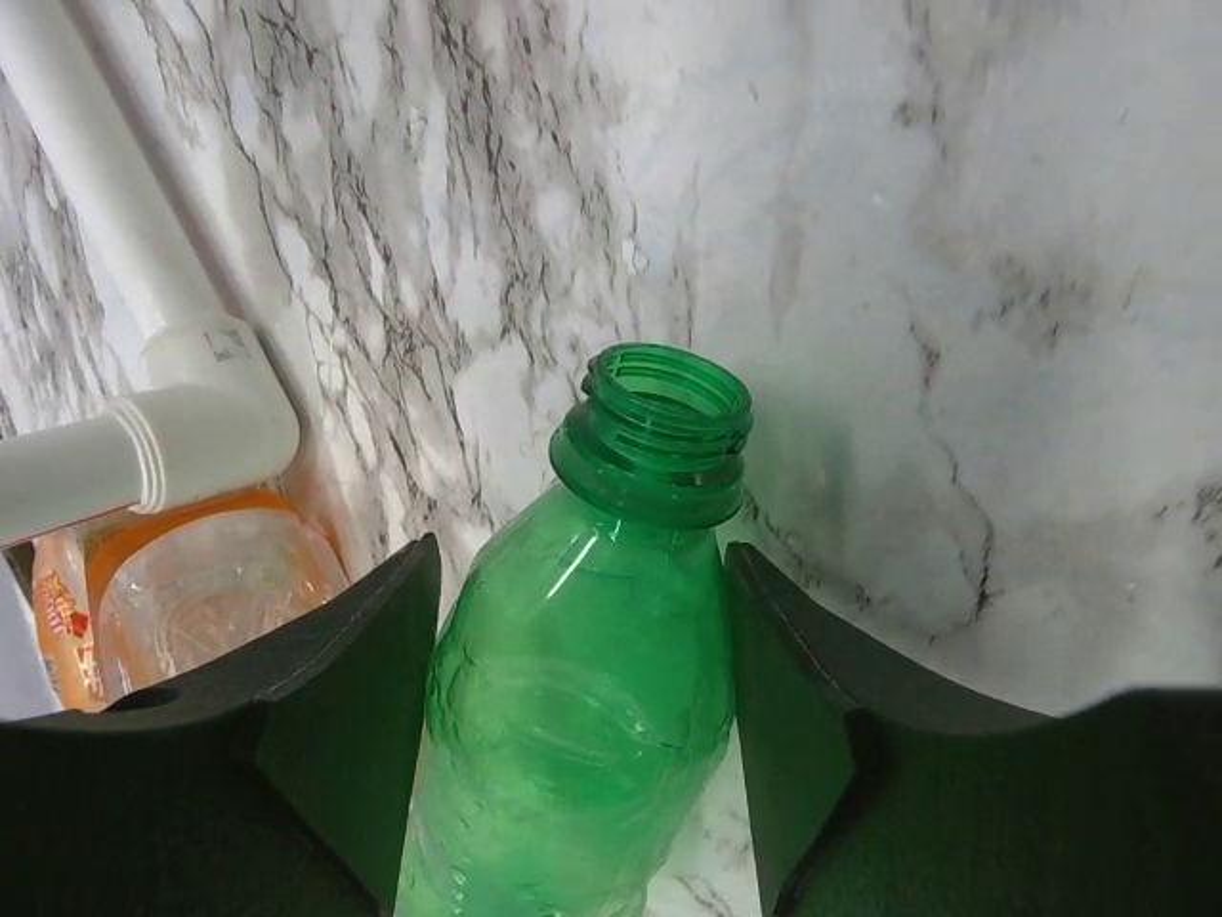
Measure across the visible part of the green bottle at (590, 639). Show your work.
Physical size ≈ 5.0 cm
Edges: (449, 619), (731, 659)
Apparent size = √((731 − 449)² + (659 − 619)²) = 285 px
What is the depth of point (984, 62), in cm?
11.2
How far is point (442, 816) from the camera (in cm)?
13.6
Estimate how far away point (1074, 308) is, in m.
0.114
